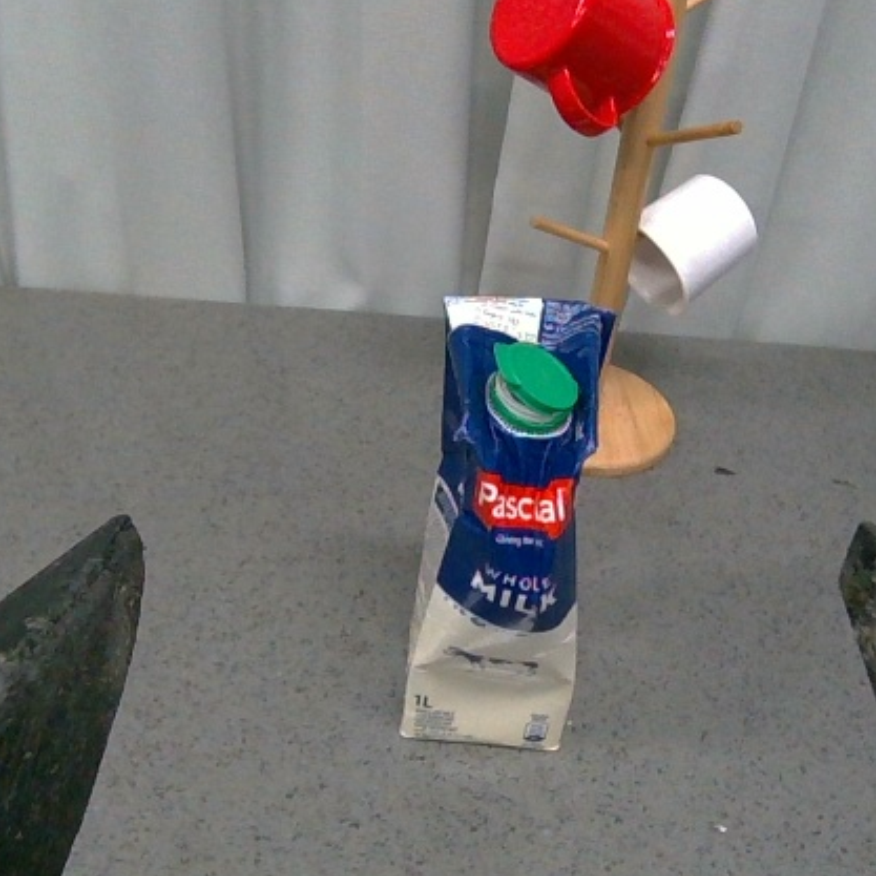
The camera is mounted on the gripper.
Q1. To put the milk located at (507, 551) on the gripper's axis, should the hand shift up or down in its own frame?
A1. Shift down.

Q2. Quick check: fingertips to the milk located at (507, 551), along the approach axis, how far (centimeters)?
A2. 14.8 cm along the approach axis.

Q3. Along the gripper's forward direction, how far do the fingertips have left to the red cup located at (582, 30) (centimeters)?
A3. Something like 35.7 cm.

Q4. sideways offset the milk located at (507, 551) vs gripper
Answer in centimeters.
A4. Maybe 2.5 cm right.

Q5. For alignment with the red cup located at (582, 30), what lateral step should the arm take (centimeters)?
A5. It's 7.5 cm right.

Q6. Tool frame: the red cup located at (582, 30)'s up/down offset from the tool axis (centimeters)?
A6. You need 2.1 cm up.

